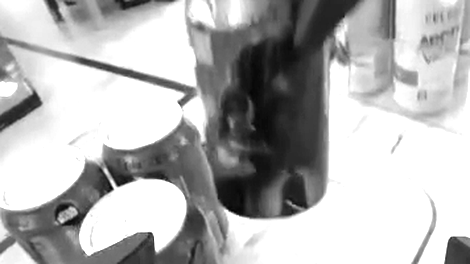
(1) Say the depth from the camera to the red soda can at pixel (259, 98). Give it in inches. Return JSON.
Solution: {"result_in": 6.9}
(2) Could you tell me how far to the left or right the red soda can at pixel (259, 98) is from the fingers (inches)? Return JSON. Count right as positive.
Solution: {"right_in": -0.5}
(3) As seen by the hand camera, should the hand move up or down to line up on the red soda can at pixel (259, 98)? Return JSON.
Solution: {"result": "up"}
